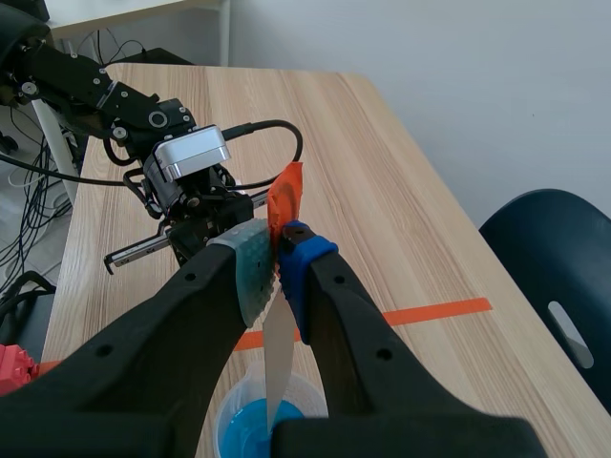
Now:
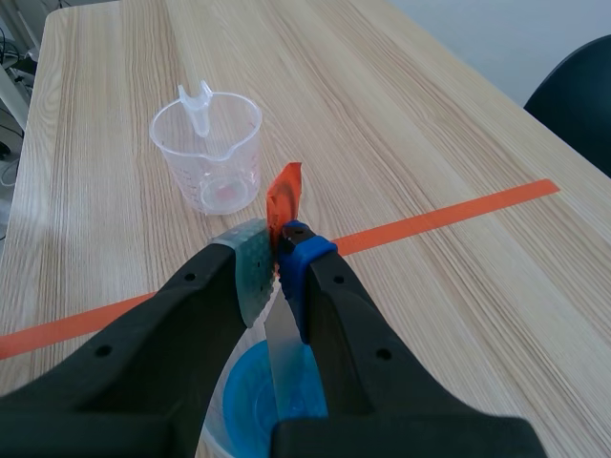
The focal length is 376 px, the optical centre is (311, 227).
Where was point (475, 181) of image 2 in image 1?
[431, 291]
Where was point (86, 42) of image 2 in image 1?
hidden
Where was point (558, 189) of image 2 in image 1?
[491, 307]
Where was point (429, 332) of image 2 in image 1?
hidden
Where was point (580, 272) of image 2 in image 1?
[493, 378]
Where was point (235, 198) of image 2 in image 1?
hidden
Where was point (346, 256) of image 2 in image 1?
hidden
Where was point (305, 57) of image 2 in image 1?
[316, 152]
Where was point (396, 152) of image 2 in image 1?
[375, 254]
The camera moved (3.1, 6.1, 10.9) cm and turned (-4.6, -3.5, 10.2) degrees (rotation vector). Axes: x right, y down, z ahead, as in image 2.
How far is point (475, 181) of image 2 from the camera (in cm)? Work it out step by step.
Match in image 1: (431, 291)
Lens distortion: small
Without the rotation = (431, 291) rotated by (4.6, 3.5, -10.2) degrees = (463, 237)
Parallax in y = 237 - 181 = 56 px
Pixels from centre = 237 - 227 = 10 px
Depth = (focal length * move down - pixels from centre * move ahead) / parallax = (376 * 6.1 - 10 * 10.9) / 56 = (2293.6 - 109) / 56 = 2184.6 / 56 = 39.0 cm
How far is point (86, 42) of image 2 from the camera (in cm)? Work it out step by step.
Match in image 1: hidden, so can't triangulate
Depth: about 58.7 cm
